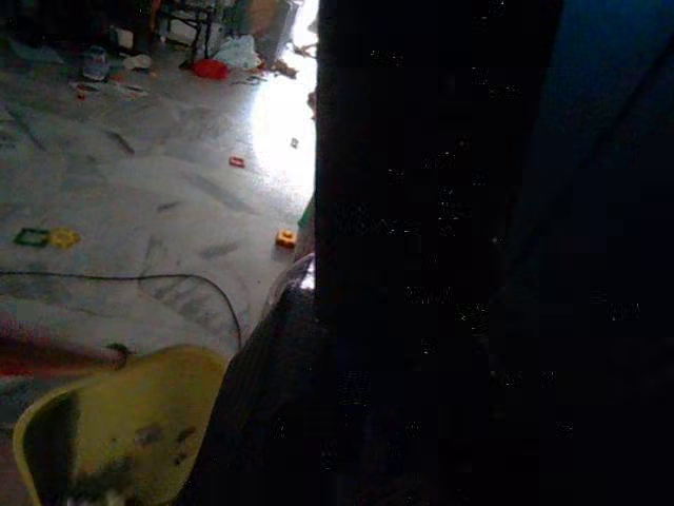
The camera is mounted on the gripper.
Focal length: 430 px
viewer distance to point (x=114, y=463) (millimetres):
583
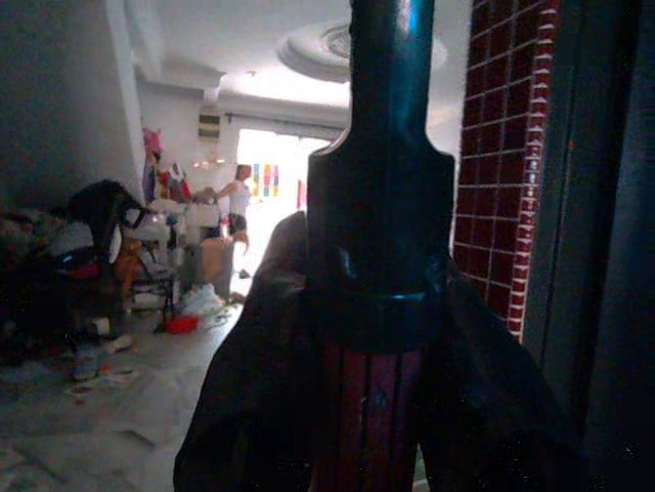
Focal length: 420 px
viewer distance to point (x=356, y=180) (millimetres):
60
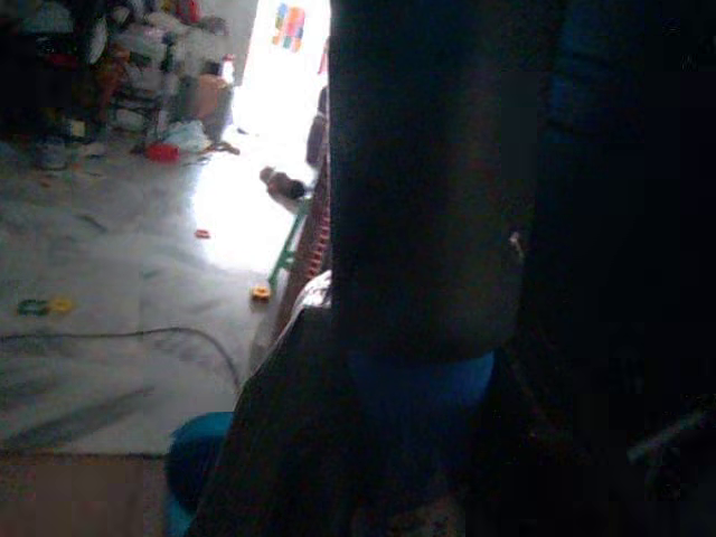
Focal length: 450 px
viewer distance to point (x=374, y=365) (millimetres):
64
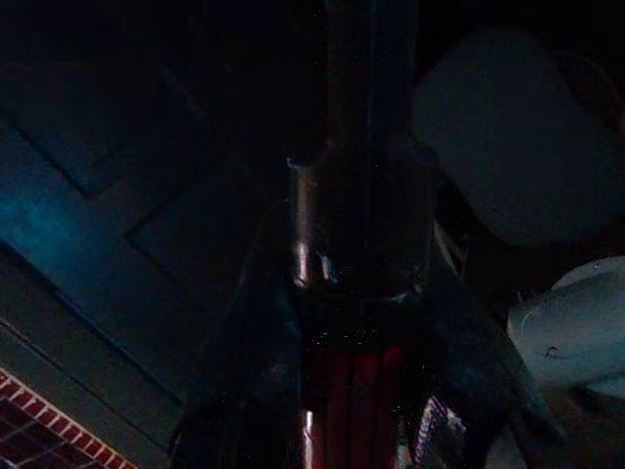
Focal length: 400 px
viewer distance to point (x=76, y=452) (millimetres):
562
